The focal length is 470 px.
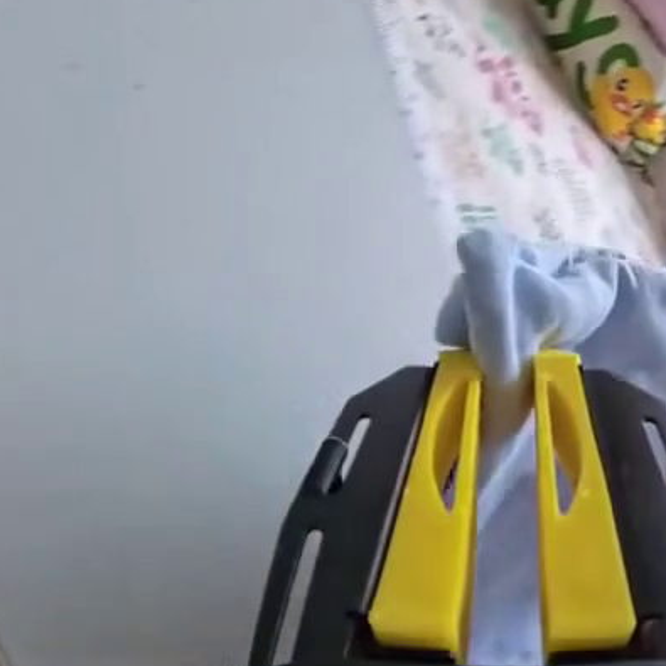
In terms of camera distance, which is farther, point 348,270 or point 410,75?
point 410,75

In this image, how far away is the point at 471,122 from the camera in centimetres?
71.2

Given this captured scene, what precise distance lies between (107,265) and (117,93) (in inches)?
5.90

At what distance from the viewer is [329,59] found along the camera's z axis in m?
0.52

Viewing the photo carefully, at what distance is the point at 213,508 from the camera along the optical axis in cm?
30.3

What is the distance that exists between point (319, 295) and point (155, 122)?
0.20 m

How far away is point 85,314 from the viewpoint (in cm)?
29.7

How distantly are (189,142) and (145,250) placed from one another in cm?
10.8

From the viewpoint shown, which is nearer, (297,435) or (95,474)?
(95,474)

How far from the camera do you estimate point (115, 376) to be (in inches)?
11.68

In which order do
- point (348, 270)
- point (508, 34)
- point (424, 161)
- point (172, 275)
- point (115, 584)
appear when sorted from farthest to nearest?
point (508, 34) → point (424, 161) → point (348, 270) → point (172, 275) → point (115, 584)

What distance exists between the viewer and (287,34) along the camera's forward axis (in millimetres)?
490

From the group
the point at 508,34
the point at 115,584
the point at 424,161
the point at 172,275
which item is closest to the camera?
the point at 115,584

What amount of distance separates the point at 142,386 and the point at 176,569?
113 millimetres

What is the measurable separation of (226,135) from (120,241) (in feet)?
0.47

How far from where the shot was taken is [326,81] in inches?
19.88

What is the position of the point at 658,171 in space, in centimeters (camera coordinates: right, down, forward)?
(127.6, -69.5, 153.8)

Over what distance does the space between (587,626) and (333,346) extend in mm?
353

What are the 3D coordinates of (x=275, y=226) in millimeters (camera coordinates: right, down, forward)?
(-51, -88, 407)

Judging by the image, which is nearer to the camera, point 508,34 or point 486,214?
point 486,214

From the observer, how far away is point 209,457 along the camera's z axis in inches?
12.38

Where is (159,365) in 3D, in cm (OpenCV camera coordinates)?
(-11.7, 2.0, 31.6)

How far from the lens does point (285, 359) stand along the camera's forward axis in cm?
37.4
